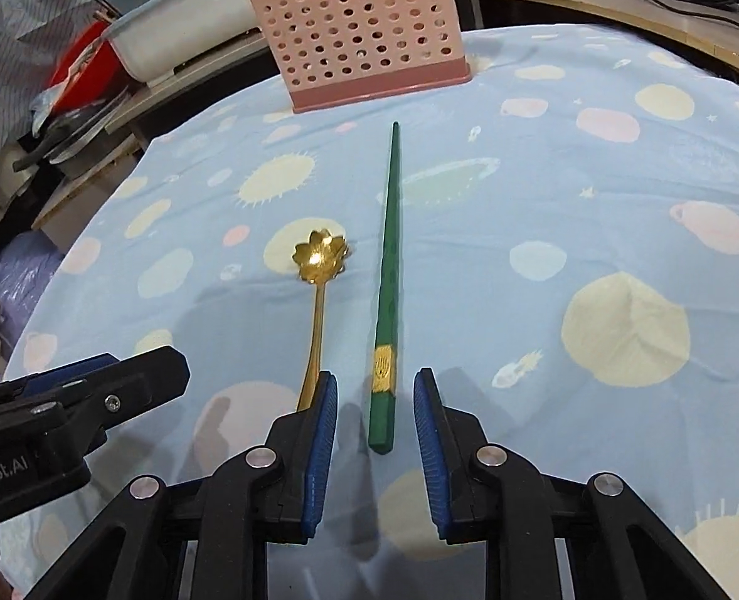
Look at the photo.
What distance is the surface at column 90, row 355 from the camera at, in cm?
20.7 cm

What distance is the surface at column 658, row 182 from the camera at, in cm?
16.4 cm

What distance is the surface at column 66, row 171 from the camera at, in cm?
68.9 cm

What distance is the surface at column 281, row 257 from the camera at, in cm?
20.8 cm

What distance is the surface at column 693, row 211 from the camera at, in cm?
14.4 cm

What distance is the surface at column 480, row 430 from the camera at, in cm?
8.9 cm

